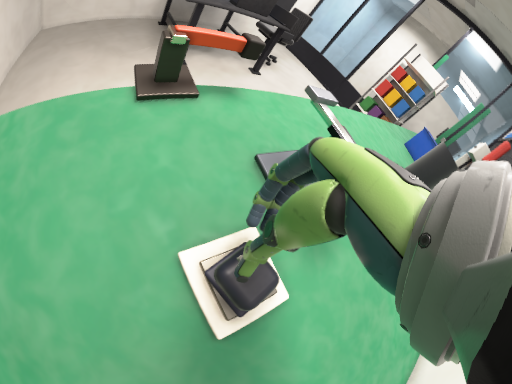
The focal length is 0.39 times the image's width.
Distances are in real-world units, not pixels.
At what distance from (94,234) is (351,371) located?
41.2cm

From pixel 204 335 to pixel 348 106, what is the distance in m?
3.747

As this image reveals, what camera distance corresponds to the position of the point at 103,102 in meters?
0.230

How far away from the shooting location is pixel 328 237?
84mm

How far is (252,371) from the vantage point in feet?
0.542

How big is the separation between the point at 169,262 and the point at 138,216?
0.201ft

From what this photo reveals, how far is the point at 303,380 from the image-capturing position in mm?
178

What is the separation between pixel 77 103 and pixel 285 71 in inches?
128.44

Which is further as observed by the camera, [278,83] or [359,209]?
[278,83]

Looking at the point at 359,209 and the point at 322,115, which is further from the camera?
the point at 322,115

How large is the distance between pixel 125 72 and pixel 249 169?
6.188 ft

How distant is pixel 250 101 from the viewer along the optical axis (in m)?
0.393

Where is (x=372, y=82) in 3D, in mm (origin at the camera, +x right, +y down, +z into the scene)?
(3199, -3006, 4313)

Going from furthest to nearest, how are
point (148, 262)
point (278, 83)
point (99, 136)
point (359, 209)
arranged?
1. point (278, 83)
2. point (99, 136)
3. point (148, 262)
4. point (359, 209)

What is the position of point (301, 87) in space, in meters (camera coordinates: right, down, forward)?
(0.699, -1.605, 2.755)

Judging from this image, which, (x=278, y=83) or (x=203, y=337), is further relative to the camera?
(x=278, y=83)

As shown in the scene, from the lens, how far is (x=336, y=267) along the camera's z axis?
0.963ft

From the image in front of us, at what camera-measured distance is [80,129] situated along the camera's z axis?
195mm

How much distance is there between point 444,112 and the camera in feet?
9.451

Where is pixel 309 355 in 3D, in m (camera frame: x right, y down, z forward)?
(0.072, 0.220, 0.201)

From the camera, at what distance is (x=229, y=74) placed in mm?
2002

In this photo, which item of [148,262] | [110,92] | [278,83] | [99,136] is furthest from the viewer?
[278,83]

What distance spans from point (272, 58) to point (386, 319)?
341.5 centimetres
